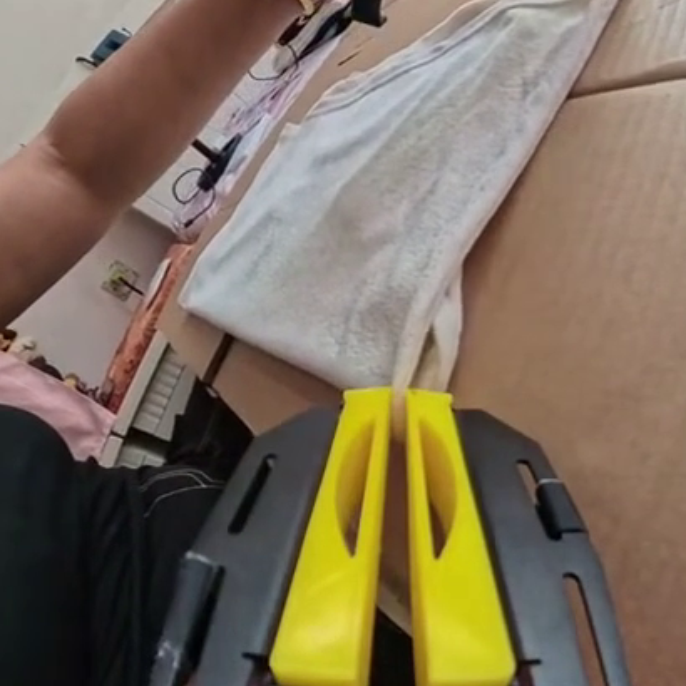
Q: Tell me how far into the scene the surface at x=89, y=275 sits, measured from the camera. No need to be exact.
A: Roughly 208 cm.
Q: Tell me how far into the scene the surface at x=27, y=399 sits, measured from the camera. No need to be exact.
A: Roughly 145 cm.
Q: Tell me how far into the scene the surface at x=317, y=281 sits, measured from the camera. No need to be exact.
A: Roughly 46 cm.
Q: Tell me how far into the scene the surface at x=256, y=208 sits, measured from the camera. No need to be exact.
A: Roughly 79 cm.
Q: Tell me how far into the scene the surface at x=670, y=440 sits, measured from the camera. No need to be exact.
A: Roughly 16 cm.
Q: Tell me how far into the scene the surface at x=54, y=604 sits, measured from the camera. No need to be exact.
A: Roughly 30 cm.
